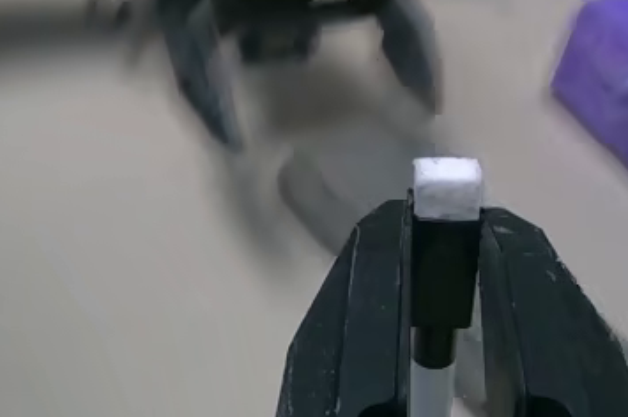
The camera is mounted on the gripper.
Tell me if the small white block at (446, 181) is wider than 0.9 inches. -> Nope
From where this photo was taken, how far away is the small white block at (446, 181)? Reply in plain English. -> Approximately 4.6 inches.
